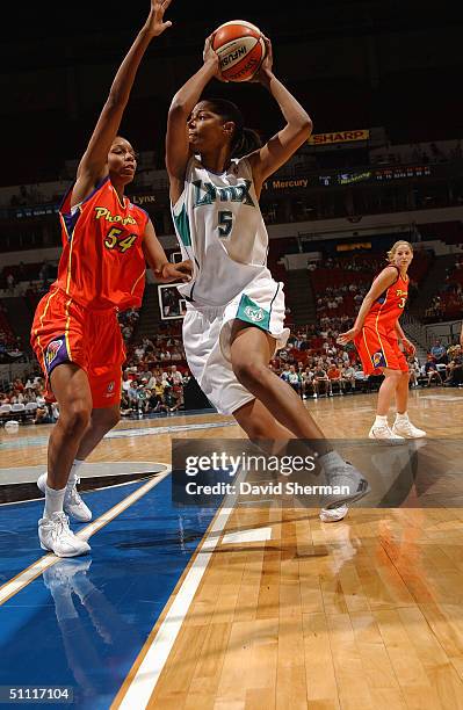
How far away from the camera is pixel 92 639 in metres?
2.14

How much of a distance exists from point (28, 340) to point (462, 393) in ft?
64.1

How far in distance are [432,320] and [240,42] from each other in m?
23.8

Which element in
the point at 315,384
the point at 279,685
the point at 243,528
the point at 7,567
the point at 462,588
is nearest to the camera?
the point at 279,685

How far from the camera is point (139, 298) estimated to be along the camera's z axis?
405cm

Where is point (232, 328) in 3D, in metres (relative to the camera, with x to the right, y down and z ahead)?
(0.01, -0.13, 3.43)

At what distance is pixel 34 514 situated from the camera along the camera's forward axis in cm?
486

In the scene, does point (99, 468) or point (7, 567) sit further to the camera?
point (99, 468)

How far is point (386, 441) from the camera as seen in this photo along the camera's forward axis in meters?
7.11

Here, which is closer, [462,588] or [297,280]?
[462,588]

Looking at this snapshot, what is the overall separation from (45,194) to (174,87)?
8.05 m

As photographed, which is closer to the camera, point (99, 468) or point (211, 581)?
point (211, 581)

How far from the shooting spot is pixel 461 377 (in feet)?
62.3

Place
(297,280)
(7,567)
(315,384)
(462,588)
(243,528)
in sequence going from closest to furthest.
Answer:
(462,588) < (7,567) < (243,528) < (315,384) < (297,280)

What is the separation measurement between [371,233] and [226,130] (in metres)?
31.2

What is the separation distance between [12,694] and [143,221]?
284 cm

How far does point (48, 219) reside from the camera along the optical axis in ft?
108

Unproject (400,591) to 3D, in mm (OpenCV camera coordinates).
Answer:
(592, 825, 2436)

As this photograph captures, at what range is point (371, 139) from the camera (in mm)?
34688

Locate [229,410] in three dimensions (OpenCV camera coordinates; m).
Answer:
(-0.01, 0.29, 3.64)

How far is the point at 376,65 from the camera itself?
3359cm

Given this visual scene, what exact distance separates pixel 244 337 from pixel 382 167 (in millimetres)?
31339

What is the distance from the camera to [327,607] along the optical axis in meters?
2.32
